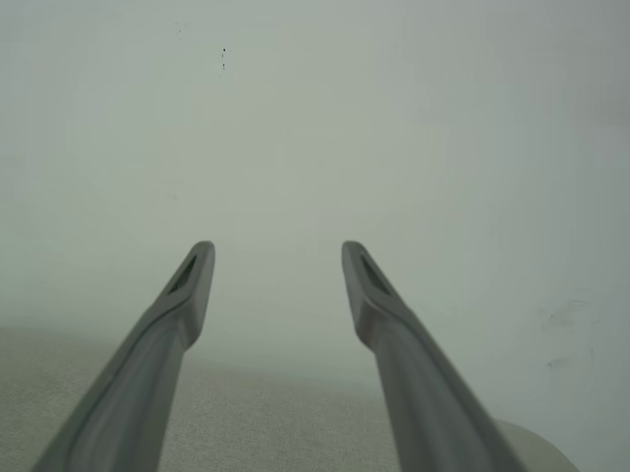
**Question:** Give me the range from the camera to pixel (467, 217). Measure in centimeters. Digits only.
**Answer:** 57.6

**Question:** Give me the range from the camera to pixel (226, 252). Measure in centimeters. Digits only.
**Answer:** 61.4

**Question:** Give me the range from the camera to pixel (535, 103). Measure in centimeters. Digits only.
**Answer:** 53.4

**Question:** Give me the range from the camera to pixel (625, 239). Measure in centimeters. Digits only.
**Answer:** 57.1

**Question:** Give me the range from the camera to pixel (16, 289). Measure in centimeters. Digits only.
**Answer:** 66.6

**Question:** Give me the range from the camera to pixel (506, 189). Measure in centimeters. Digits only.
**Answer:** 56.4

